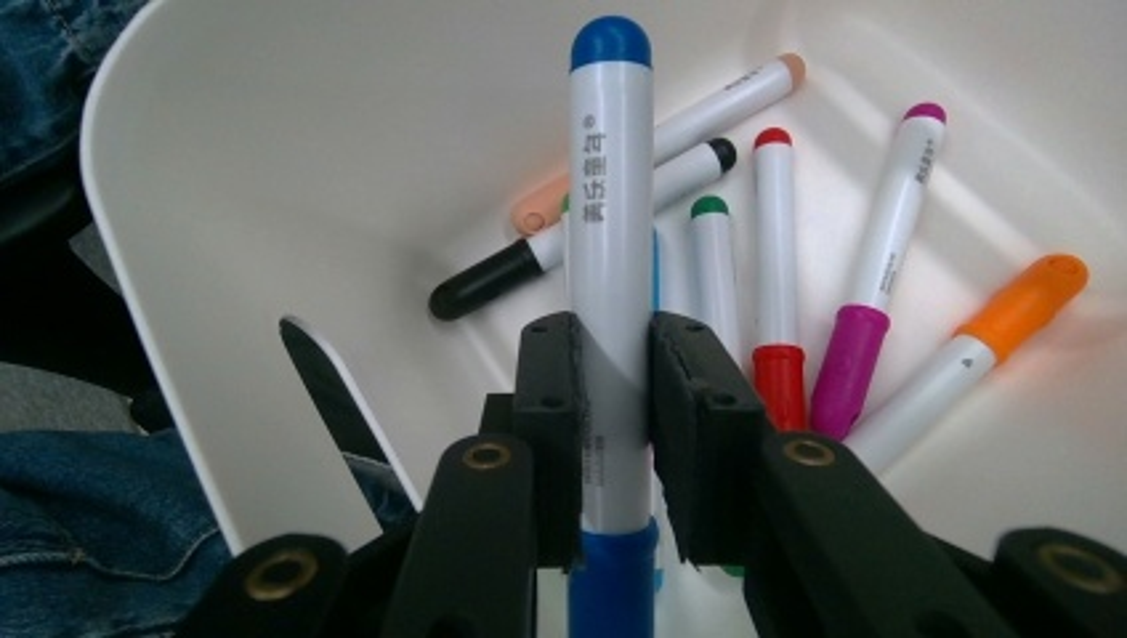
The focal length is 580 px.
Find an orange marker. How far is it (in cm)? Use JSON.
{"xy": [1022, 307], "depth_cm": 19.5}
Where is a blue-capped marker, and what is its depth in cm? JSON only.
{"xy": [607, 261], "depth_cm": 9.5}
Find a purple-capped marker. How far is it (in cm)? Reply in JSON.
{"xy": [846, 370], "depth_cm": 19.7}
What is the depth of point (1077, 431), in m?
0.196
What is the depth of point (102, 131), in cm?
10.9
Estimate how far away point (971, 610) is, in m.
0.047
